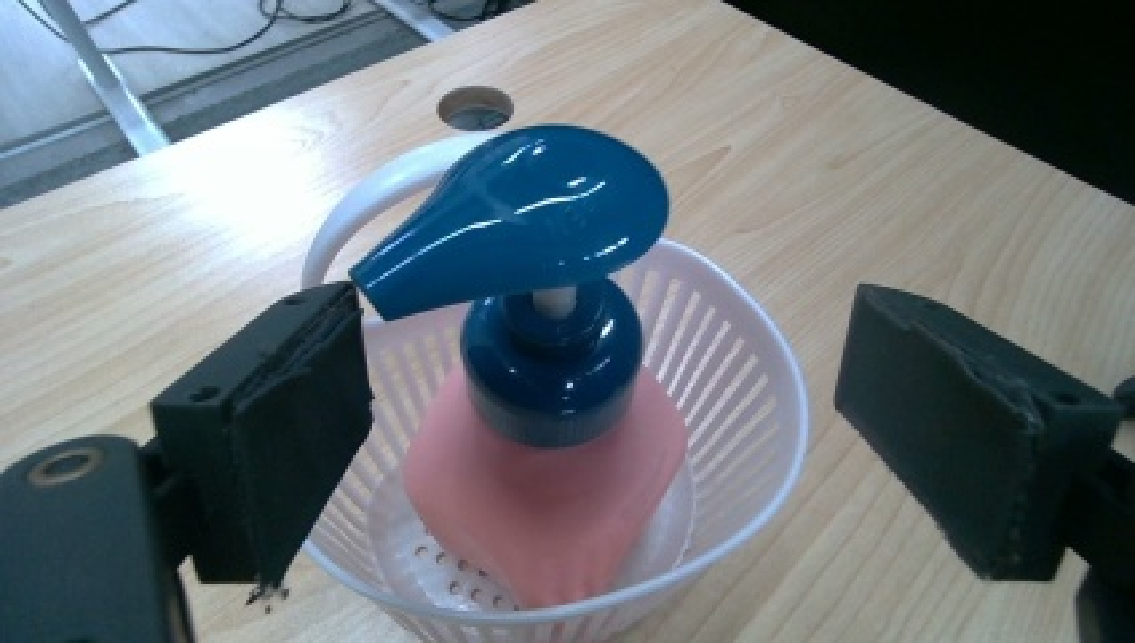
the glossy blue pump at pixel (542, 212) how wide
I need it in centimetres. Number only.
2.0
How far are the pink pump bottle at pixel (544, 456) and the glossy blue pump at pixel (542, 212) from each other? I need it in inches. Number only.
2.5
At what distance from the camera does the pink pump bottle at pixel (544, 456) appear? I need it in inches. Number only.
4.8
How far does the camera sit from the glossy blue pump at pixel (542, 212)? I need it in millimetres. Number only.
77
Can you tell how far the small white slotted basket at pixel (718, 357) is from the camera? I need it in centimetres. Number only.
18.8
